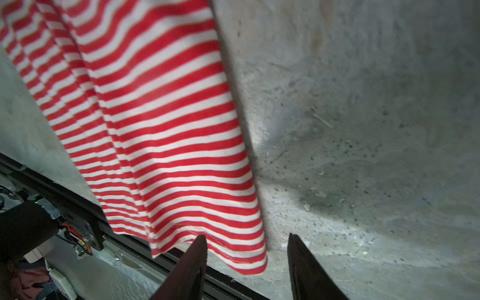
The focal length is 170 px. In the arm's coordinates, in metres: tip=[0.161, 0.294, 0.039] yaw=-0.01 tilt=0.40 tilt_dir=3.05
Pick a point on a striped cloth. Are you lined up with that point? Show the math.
Striped cloth: pixel (119, 66)
Going straight down, the gripper lands at: (258, 211)
Offset right in the picture ~ -0.086 m
Offset up in the picture ~ 0.084 m
Picture right, in the arm's axes = (cos(yaw), sin(yaw)) = (cos(-0.01), sin(-0.01)) = (1.000, -0.010)
Picture up, in the arm's axes = (-sin(yaw), cos(yaw)) = (0.010, 1.000)
Move = offset right * picture right + offset up * picture up = -0.086 * (1.000, -0.010) + 0.084 * (0.010, 1.000) = (-0.085, 0.085) m
Target = tip + move = (0.161, 0.294) + (-0.085, 0.085) = (0.076, 0.379) m
Length of the move = sqrt((-0.085)**2 + 0.085**2) = 0.120 m
Lined up (within 0.02 m)? 0.120 >= 0.02, so no
